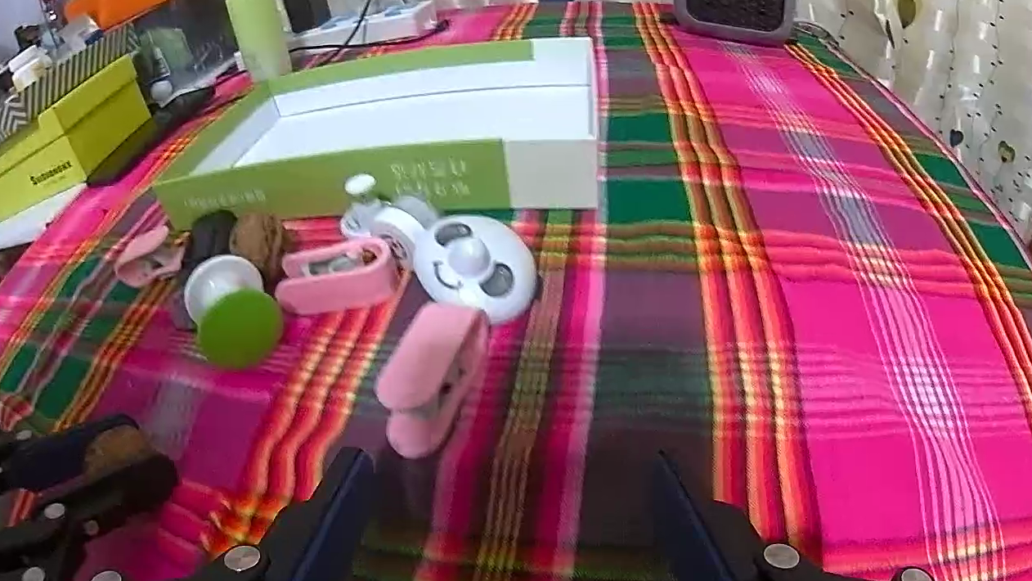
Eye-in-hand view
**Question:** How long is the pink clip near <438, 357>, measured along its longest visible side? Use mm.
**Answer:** Around 46 millimetres

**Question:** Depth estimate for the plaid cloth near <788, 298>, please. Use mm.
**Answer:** Around 163 millimetres

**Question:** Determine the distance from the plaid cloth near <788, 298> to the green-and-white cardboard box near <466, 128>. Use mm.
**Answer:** Around 201 millimetres

